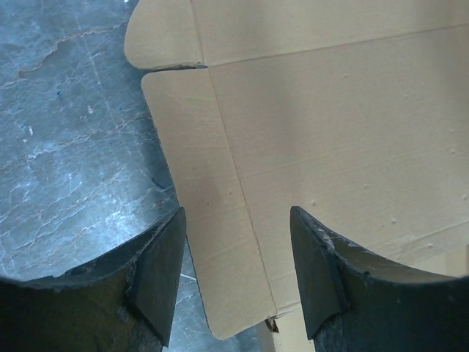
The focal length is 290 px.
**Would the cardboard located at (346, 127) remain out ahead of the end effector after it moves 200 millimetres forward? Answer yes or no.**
no

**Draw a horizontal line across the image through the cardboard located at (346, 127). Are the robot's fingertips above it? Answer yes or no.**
no

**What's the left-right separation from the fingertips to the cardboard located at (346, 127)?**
86 millimetres to the right

